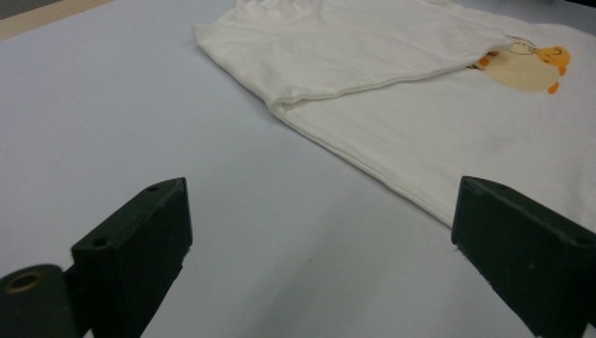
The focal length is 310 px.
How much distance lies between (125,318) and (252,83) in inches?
8.29

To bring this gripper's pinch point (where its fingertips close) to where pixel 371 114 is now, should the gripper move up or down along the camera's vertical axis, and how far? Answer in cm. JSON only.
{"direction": "up", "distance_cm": 5.0}

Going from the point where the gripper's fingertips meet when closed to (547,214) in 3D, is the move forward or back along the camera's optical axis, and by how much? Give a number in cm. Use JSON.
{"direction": "back", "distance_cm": 4.6}

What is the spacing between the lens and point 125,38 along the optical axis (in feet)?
0.978

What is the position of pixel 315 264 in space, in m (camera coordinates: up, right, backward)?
(-0.052, 0.010, -0.168)

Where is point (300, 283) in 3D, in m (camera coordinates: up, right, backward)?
(-0.061, 0.001, -0.162)

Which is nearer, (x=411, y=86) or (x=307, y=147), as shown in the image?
(x=307, y=147)

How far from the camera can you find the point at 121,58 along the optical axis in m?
0.279

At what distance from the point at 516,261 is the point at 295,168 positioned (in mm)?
148

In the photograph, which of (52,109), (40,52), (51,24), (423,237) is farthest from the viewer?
(51,24)

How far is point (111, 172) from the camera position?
202 mm

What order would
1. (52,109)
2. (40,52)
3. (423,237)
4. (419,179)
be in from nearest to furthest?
(423,237) < (419,179) < (52,109) < (40,52)

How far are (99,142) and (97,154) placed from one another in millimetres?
11

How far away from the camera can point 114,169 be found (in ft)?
0.666

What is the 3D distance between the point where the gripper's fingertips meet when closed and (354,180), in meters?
0.093

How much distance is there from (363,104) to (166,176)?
15.6 centimetres

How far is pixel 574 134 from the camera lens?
227 mm

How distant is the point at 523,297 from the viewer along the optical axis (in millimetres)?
69

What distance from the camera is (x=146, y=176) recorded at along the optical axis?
0.658 feet

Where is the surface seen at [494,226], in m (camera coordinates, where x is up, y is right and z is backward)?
(-0.014, 0.050, -0.078)

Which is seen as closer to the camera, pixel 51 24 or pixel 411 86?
pixel 411 86

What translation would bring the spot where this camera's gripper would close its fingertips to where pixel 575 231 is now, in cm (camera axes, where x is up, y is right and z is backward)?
(-0.5, 4.7, 5.2)

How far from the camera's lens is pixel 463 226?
3.53 inches

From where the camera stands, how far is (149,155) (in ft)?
0.692

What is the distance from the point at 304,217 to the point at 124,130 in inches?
5.90

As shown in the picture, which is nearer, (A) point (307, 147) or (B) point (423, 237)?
(B) point (423, 237)

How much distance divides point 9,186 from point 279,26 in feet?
0.831
